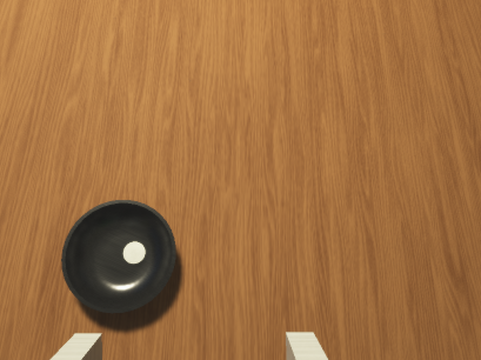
Operator: how about the spot at (478, 186), up or down from the tool axis in the gripper cam?
Robot: Up
Operator: If the end effector should aim straight at the spot at (448, 171), what in-plane move is needed? Roughly is fine.
Robot: Right by 26 centimetres, up by 7 centimetres
Operator: Measured only along the gripper's pointing direction, how far away from the fingertips is the bowl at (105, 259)? Roughly is fine.
Robot: Around 16 centimetres
Operator: Is the coin to the gripper's left or to its right?
Robot: Left
Operator: How much further along its pointing direction must the tool tip go to reach the level of the spot at (448, 171)? Roughly is fine.
Robot: Around 25 centimetres
Operator: distance from camera to the coin? Roughly is fine.
Robot: Around 30 centimetres
